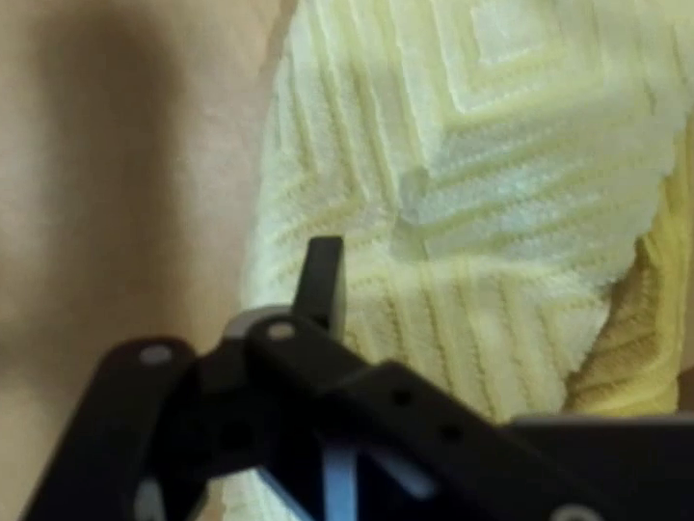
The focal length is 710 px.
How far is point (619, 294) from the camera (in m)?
0.187
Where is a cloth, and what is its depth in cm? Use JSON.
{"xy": [499, 44], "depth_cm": 17.3}
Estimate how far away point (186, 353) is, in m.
0.110
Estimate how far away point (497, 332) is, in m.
0.176
